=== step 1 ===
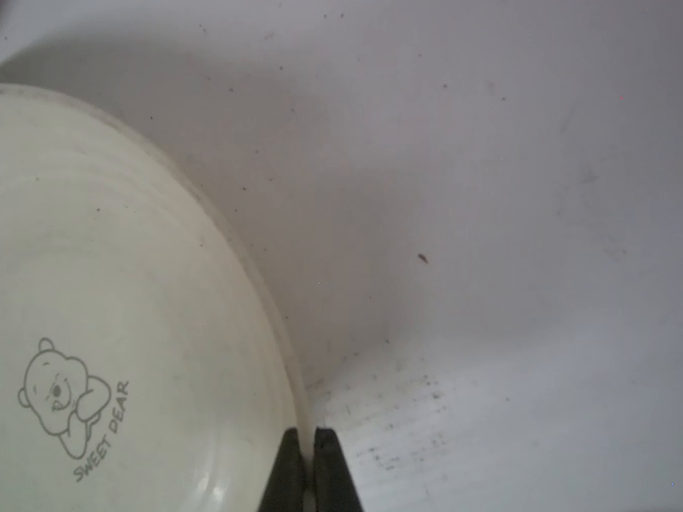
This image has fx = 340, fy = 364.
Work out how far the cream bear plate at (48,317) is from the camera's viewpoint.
~11.8 cm
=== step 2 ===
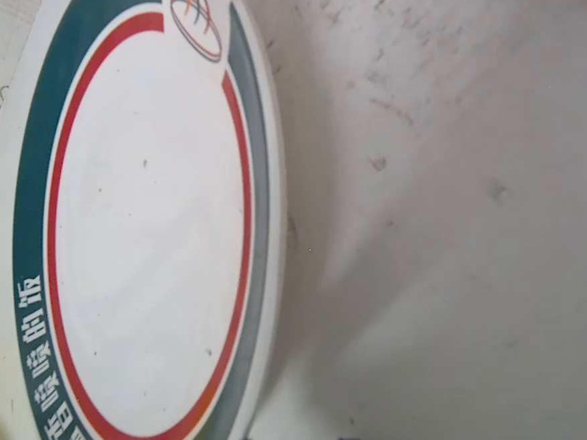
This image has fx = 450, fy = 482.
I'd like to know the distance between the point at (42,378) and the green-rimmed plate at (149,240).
~8.4 cm
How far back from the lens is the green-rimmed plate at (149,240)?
~15.4 cm
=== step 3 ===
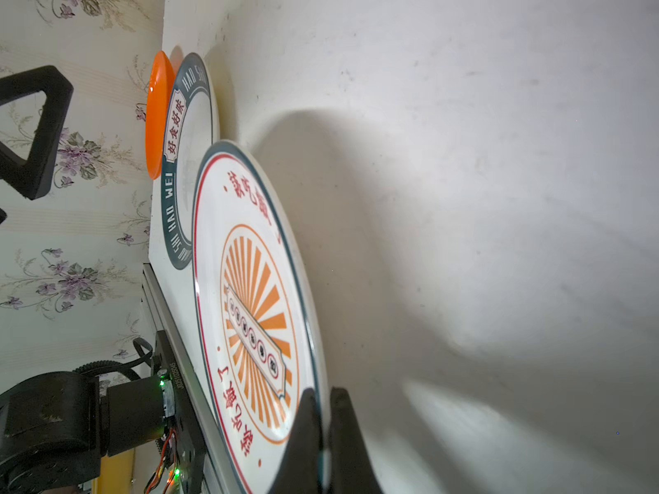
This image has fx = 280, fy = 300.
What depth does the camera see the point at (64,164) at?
~43.7 cm
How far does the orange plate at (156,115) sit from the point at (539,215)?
~46.5 cm
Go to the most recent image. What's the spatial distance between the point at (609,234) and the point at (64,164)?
~63.2 cm
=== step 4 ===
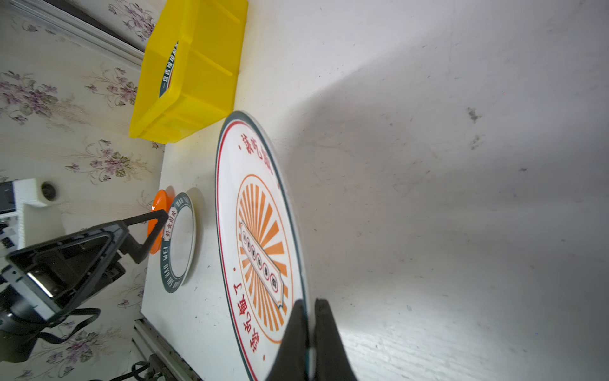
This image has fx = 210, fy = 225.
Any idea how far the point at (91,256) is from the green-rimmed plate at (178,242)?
~23.8 cm
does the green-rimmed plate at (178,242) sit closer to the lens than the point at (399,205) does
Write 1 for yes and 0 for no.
0
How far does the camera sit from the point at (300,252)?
~7.9 cm
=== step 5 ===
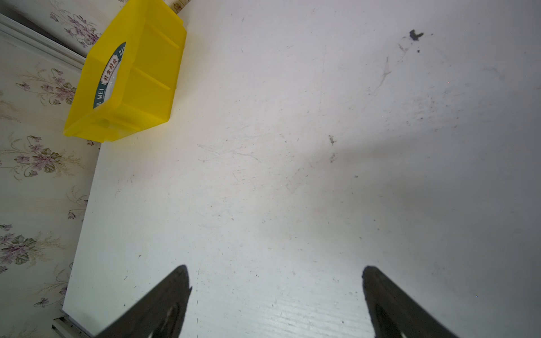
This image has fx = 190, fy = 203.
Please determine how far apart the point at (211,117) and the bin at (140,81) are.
~15.7 cm
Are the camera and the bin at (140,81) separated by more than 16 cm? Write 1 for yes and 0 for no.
1
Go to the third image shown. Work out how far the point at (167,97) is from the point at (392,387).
~35.9 cm
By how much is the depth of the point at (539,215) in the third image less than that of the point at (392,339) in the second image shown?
2.9 cm
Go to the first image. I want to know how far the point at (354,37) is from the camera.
~11.7 cm
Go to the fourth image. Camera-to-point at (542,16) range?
~12.3 cm
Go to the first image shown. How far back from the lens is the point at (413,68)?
~11.8 cm
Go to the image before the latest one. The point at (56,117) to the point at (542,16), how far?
~89.4 cm
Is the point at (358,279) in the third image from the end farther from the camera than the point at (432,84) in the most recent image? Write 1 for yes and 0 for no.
0
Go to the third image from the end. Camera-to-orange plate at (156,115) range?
~38.4 cm
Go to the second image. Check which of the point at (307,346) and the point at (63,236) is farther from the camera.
the point at (63,236)
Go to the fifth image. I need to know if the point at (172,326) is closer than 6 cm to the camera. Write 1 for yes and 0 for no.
0
